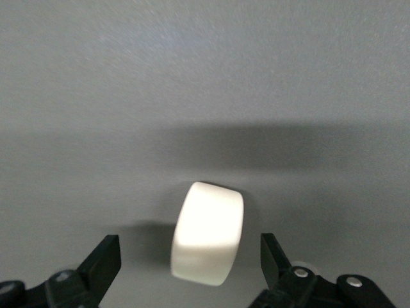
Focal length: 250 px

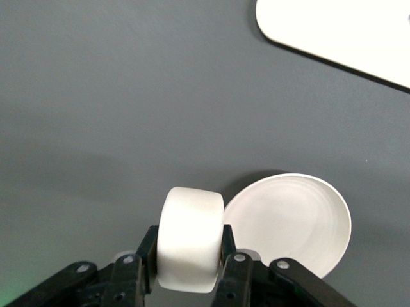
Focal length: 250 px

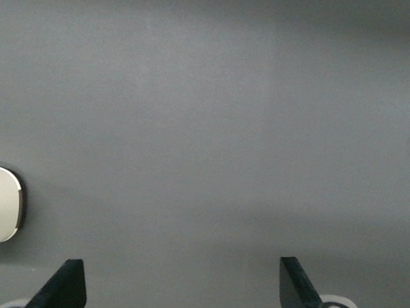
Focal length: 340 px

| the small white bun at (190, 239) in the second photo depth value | 5.4 inches |
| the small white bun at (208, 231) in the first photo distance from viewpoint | 5.7 inches |
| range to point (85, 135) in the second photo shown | 13.2 inches |
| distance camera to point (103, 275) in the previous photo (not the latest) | 4.5 inches |
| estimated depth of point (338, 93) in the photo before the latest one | 13.2 inches |
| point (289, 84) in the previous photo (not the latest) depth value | 12.9 inches |
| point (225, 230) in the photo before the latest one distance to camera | 5.8 inches |
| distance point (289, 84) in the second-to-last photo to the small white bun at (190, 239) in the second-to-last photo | 10.5 inches |
